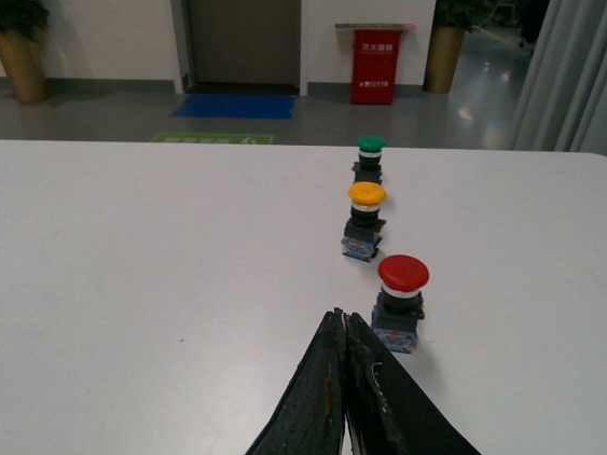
[request] If you stretched a string from point [450, 373] straight to point [153, 202], how long would it be?
(a) 41.5 centimeters
(b) 23.0 centimeters
(c) 12.7 centimeters
(d) 7.0 centimeters
[reply] a
[request] Does point [450, 373] lie farther from the camera than point [378, 363]?
(a) No
(b) Yes
[reply] b
[request] How far apart, point to point, are point [149, 259] and point [301, 411]?
(a) 180.0 centimeters
(b) 20.9 centimeters
(c) 42.8 centimeters
(d) 87.8 centimeters
[reply] c
[request] What's the z-distance of point [182, 385] from the camera?
(a) 48.7 centimeters
(b) 22.0 centimeters
(c) 32.8 centimeters
[reply] c
[request] Point [149, 259] is how far from the camera?
(a) 26.4 centimeters
(b) 46.2 centimeters
(c) 15.0 centimeters
[reply] b
[request] Measure how far point [182, 385] and point [180, 236] are from each other.
(a) 20.9 centimeters
(b) 41.3 centimeters
[reply] a
